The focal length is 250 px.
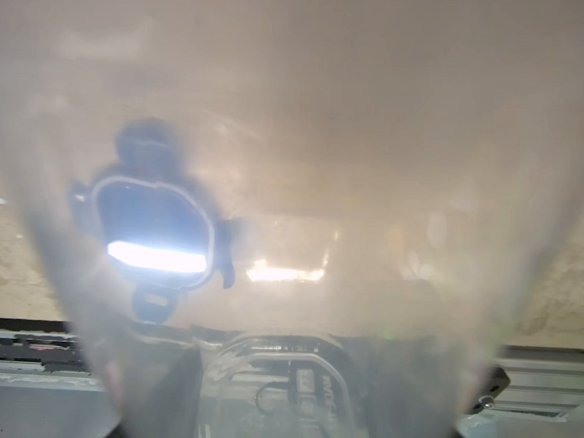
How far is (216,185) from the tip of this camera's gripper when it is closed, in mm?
89

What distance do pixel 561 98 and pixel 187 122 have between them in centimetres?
17.8

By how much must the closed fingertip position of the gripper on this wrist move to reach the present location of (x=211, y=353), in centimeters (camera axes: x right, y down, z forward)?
(-6.3, 5.2, 10.3)

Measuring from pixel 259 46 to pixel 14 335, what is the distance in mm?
309

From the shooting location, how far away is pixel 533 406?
27.1 centimetres

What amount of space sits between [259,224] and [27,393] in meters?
0.337

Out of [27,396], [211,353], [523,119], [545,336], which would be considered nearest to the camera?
[523,119]

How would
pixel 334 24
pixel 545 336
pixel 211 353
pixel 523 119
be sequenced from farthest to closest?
1. pixel 545 336
2. pixel 211 353
3. pixel 523 119
4. pixel 334 24

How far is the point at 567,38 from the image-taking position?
0.107 meters

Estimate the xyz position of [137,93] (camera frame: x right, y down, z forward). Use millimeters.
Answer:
(-73, -55, 113)

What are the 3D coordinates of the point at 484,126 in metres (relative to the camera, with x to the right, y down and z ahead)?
(0.095, -0.042, 0.125)

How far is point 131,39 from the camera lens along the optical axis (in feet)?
0.335

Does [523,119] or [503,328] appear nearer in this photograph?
[523,119]

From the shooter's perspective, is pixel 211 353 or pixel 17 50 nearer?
pixel 17 50

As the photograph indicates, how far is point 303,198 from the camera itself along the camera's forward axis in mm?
143

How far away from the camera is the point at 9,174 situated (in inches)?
5.20

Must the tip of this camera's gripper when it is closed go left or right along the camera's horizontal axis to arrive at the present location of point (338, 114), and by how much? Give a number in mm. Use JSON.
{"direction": "right", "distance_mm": 26}

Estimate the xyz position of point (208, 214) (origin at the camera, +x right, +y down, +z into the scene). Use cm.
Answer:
(-5.0, -0.3, 14.5)

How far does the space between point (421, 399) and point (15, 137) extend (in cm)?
32.6

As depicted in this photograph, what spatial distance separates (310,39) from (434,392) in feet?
0.873

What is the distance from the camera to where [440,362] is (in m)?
0.218

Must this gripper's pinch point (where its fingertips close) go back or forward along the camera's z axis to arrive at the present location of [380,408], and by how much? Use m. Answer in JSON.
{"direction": "back", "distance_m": 0.030}

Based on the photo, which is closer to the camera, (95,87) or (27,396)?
(95,87)

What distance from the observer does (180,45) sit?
0.104 m

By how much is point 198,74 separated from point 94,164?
75 mm

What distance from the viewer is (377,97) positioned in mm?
117

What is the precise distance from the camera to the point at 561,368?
237mm
